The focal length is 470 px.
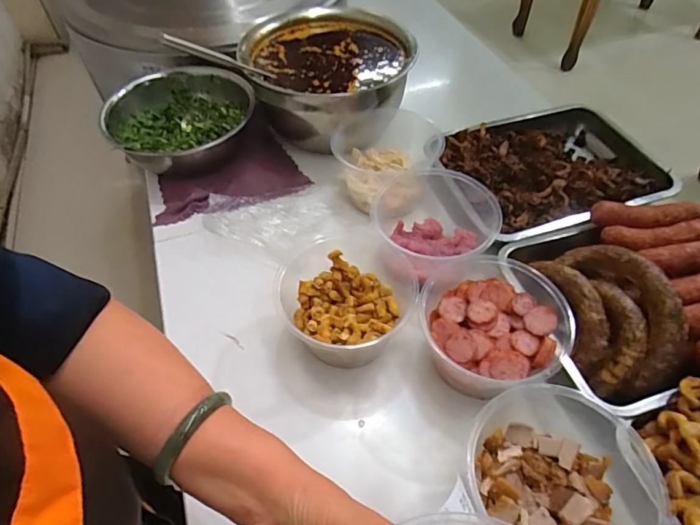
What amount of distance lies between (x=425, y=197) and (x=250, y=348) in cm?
37.0

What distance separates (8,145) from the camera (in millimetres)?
1842

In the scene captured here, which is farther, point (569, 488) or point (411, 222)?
point (411, 222)

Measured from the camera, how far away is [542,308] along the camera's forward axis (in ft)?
1.761

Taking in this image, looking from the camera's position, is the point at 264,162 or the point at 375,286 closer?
the point at 375,286

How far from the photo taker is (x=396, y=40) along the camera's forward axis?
0.826 meters

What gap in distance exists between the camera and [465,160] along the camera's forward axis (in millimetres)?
779

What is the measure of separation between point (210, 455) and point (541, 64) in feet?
8.500

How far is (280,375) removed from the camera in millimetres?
587

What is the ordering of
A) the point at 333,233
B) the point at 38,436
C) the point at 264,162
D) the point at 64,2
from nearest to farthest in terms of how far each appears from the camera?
the point at 38,436, the point at 333,233, the point at 264,162, the point at 64,2

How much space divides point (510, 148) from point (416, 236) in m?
0.244

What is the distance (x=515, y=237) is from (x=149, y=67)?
2.408ft

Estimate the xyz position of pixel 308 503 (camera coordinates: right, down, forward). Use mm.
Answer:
(-26, 151, 295)

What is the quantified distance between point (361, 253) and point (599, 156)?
0.480 meters

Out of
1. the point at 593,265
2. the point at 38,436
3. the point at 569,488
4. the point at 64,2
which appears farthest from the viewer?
the point at 64,2

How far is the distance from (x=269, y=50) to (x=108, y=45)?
341mm

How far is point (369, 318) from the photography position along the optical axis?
0.590 m

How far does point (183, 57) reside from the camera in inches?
33.95

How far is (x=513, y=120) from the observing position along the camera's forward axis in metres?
0.841

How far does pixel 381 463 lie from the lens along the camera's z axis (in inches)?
20.37

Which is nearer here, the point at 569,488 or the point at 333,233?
the point at 569,488

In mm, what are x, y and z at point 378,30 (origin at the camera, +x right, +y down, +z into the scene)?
(53, -421, 853)

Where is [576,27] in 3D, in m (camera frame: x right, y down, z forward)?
(1.061, -1.099, 2.184)
